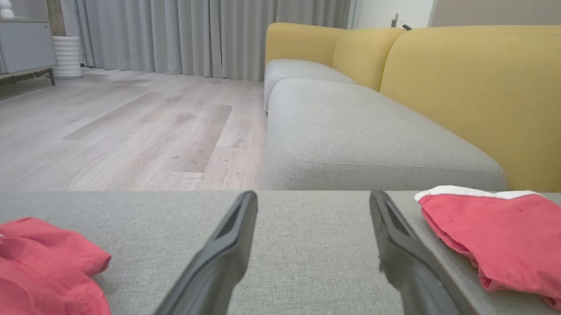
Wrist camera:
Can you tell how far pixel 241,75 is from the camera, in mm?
3560 millimeters
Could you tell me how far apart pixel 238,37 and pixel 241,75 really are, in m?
0.427 meters
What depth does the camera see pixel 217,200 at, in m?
0.351 meters
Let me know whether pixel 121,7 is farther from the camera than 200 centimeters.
yep
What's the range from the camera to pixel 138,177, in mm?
1138 millimeters
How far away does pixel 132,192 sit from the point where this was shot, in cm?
37.6 centimeters
